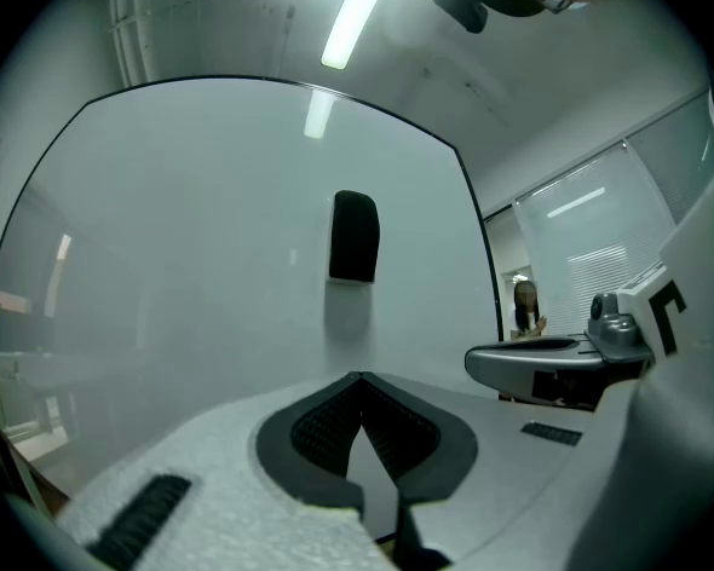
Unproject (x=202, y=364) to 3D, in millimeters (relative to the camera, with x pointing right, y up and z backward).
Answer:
(-153, -79, -142)

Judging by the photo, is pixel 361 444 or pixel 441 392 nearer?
pixel 361 444

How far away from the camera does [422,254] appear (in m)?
0.275

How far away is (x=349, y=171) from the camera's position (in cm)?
25.8

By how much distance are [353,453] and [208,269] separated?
0.860ft

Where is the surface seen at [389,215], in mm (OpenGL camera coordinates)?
(49, 107, -266)

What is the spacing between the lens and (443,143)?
0.414 m

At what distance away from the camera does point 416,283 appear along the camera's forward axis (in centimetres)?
25.8

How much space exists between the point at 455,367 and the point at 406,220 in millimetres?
247

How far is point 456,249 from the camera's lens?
313mm

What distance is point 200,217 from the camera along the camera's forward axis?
0.546 feet

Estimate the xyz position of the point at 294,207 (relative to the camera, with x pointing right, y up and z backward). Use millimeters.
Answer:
(-78, 98, -213)

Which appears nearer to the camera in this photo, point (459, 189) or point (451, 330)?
point (451, 330)

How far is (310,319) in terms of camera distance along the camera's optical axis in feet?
0.633

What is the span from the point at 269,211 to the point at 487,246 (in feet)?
1.424

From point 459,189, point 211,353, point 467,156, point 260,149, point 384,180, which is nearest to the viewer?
point 211,353

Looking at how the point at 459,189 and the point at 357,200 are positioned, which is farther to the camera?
the point at 459,189

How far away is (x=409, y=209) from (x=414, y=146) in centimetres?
20.4

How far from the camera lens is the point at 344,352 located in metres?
0.198

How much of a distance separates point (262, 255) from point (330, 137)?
243mm

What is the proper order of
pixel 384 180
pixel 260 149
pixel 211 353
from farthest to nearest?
pixel 384 180
pixel 260 149
pixel 211 353

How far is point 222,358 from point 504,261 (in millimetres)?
2370

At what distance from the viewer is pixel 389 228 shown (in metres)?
0.261
